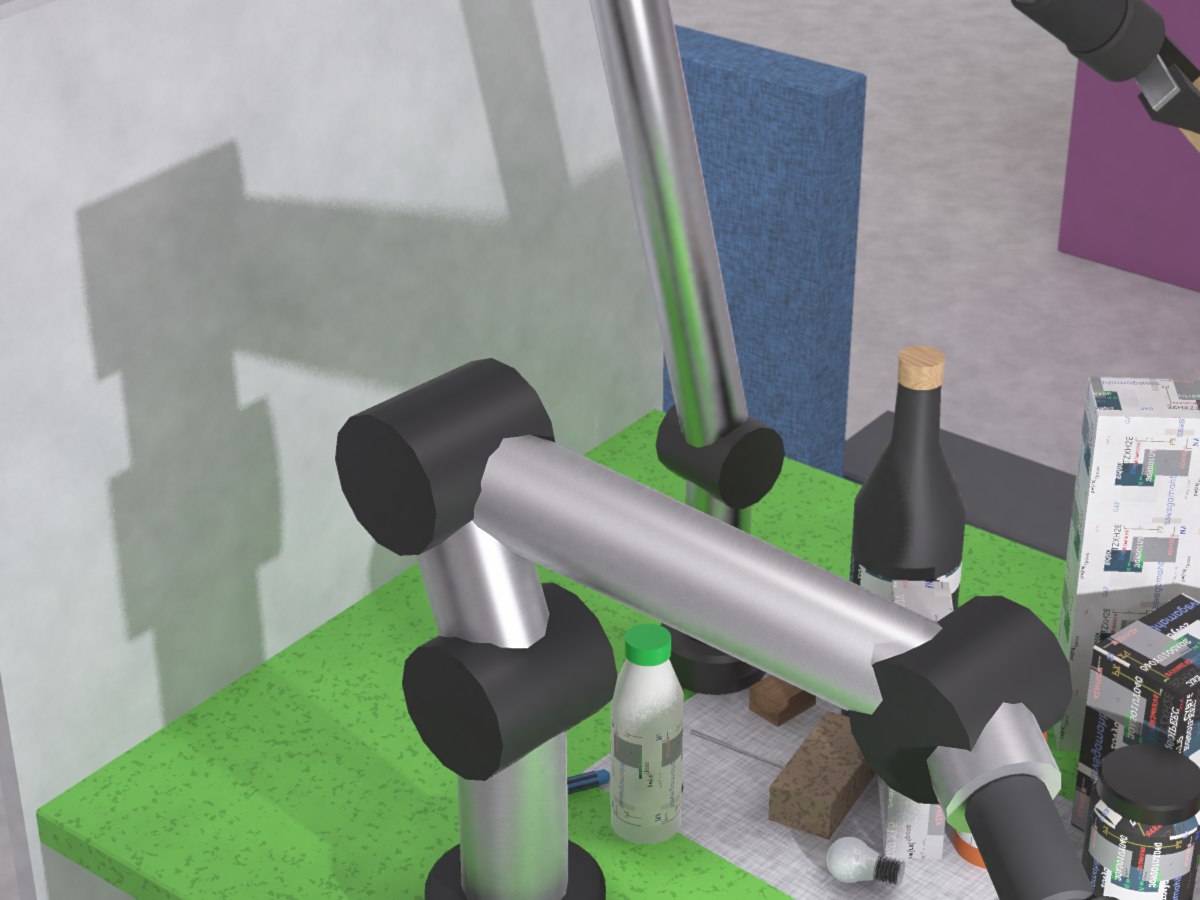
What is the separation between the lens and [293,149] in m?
1.590

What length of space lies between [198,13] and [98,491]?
1.056ft

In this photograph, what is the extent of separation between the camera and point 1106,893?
1.440 meters

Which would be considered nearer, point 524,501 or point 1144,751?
point 524,501

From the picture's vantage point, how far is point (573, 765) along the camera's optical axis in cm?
163.1

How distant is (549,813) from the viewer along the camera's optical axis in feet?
4.633

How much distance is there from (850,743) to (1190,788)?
0.266 metres

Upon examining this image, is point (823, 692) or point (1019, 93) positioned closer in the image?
point (823, 692)

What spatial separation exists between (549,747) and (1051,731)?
45.1 centimetres

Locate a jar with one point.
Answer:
[1143, 825]

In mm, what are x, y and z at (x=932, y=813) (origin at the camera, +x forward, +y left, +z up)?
(1522, -218, -239)

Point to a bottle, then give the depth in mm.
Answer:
(646, 740), 1513 mm

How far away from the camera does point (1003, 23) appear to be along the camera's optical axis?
533.0 centimetres

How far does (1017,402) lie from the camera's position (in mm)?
3779

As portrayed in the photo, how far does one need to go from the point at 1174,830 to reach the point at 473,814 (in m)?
0.426

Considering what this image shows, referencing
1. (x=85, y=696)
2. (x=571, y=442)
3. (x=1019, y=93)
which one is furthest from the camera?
(x=1019, y=93)

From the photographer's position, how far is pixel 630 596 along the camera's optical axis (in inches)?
52.02

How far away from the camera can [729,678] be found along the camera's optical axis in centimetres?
169.2

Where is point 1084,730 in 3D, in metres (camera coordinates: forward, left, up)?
(1.532, -0.320, -0.185)
